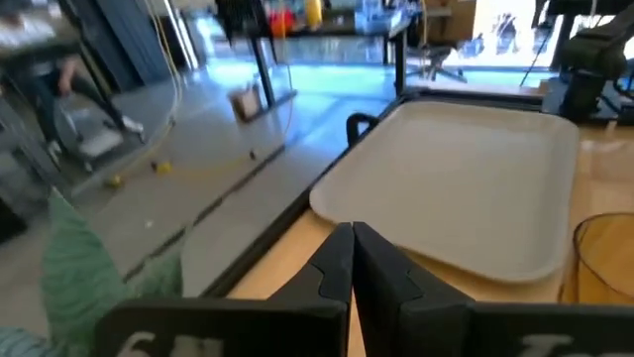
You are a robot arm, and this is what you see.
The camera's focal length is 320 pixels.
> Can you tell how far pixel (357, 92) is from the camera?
Around 3.365 meters
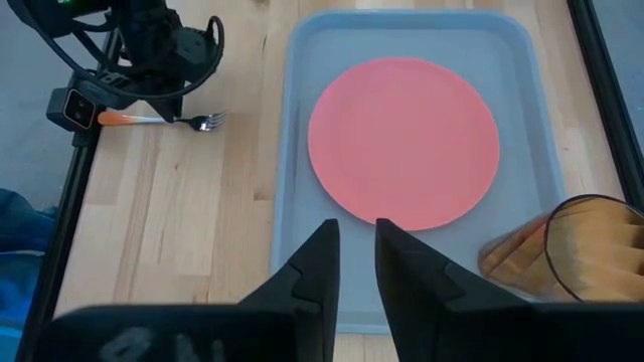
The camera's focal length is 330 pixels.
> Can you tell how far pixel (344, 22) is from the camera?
Around 0.503 meters
